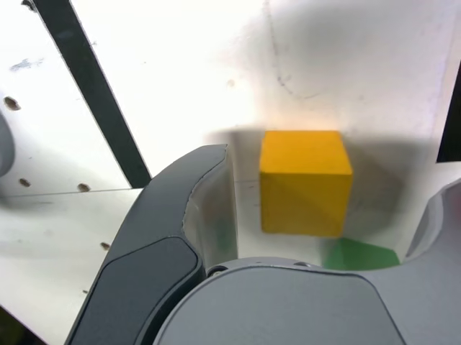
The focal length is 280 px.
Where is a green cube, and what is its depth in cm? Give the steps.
Pixel: (360, 256)
Endpoints: (327, 253), (397, 256)
Size in the image = √((397 - 327)² + (256 - 253)²) = 70 px
Real size ≈ 4.6 cm
Depth = focal length × real size / size in the image = 280 × 4.6 / 70 = 18.4 cm
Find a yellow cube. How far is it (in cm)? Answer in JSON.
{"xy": [305, 180], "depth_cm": 12.1}
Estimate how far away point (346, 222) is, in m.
0.186
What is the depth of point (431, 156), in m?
0.149
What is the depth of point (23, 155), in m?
0.199
